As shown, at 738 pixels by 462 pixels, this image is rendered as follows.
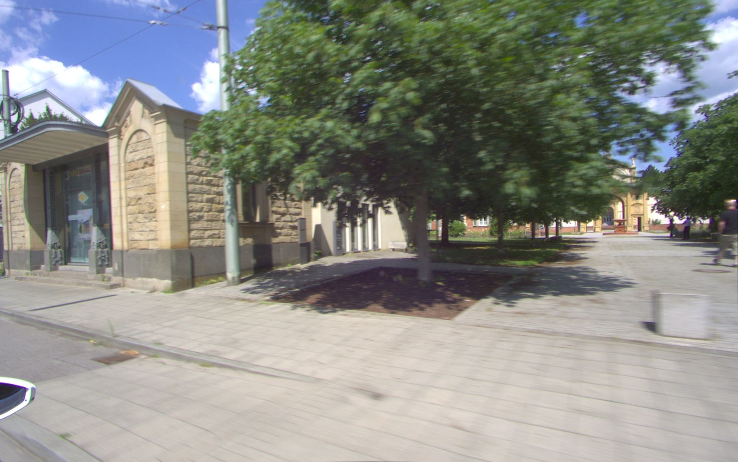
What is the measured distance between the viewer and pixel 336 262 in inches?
549

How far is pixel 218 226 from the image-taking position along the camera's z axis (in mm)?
10703

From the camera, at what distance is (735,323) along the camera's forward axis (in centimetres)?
507

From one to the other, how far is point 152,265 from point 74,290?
2825 millimetres

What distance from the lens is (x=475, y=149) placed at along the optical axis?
607 centimetres

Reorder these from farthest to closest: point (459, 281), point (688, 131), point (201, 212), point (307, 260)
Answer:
point (307, 260) → point (201, 212) → point (459, 281) → point (688, 131)

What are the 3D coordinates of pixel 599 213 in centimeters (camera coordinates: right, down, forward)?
(391, -39, 641)

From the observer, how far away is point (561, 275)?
10518mm

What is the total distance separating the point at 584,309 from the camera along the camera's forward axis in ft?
20.1

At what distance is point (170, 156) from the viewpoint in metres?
9.48

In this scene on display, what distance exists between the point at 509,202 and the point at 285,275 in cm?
733

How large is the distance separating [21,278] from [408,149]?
15.9 meters

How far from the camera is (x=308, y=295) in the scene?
8.49 m

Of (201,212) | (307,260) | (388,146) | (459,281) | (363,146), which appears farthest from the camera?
(307,260)

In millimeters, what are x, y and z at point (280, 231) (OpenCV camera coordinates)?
(-2998, -214, 12780)

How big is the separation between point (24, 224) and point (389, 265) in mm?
14389

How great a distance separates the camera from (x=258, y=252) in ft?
39.0

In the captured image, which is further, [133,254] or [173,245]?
[133,254]

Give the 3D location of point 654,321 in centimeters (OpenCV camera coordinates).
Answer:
(401, 112, 531)

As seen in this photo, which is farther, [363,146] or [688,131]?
[688,131]

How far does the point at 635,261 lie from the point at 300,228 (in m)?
11.9

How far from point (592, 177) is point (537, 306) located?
221 centimetres

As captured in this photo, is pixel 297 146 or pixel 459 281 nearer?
pixel 297 146
